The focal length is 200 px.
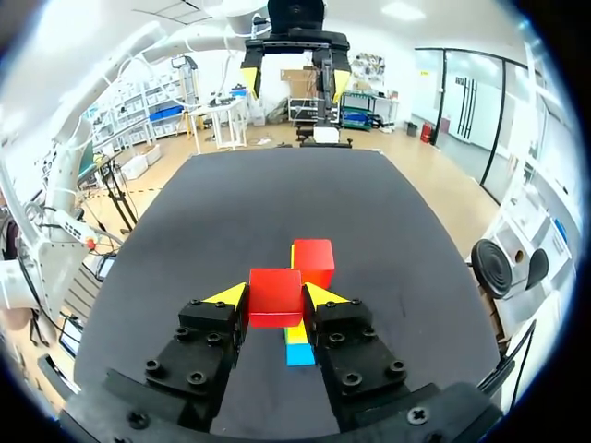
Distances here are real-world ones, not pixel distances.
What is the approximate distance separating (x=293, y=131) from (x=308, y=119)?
0.420 m

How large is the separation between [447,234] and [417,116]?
496.9 cm

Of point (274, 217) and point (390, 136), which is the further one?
point (390, 136)

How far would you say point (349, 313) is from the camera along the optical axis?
0.067m

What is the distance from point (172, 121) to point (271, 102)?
7.496 feet

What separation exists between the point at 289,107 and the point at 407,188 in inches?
136.21

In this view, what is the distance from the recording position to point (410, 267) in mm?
256

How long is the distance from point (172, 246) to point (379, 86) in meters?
4.825

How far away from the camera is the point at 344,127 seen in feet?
11.480

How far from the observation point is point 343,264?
27.4cm

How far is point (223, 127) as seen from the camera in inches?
136.76

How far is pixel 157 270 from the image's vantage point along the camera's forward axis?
26.4cm

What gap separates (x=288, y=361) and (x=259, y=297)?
0.124 metres

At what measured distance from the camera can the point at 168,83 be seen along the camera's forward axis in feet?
9.595

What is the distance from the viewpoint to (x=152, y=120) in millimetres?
3378

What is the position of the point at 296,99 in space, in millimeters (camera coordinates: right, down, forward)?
(266, -2154, 3183)

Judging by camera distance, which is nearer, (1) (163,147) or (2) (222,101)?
(2) (222,101)

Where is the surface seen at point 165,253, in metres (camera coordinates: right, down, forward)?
(-0.204, 0.068, 0.294)

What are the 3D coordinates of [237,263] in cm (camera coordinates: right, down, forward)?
(-6.7, 7.3, 28.1)

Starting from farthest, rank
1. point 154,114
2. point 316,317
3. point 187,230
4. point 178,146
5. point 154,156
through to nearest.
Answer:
1. point 154,114
2. point 178,146
3. point 154,156
4. point 187,230
5. point 316,317

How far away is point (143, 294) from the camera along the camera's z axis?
22.7 cm

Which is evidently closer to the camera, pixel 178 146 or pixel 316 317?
pixel 316 317

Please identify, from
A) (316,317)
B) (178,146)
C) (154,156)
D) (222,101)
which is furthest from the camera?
(178,146)
